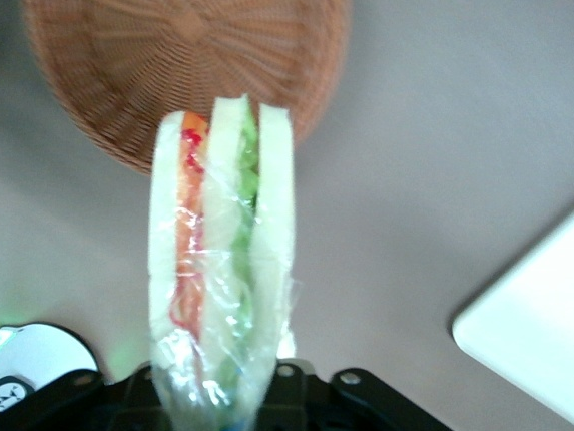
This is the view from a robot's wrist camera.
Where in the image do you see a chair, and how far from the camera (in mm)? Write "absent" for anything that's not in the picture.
absent
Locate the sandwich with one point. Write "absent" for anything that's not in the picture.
x=221, y=269
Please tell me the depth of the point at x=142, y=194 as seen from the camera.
470 mm.
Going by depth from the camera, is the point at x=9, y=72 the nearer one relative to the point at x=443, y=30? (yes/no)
No.
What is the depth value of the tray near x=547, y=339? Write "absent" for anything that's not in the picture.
459 mm.
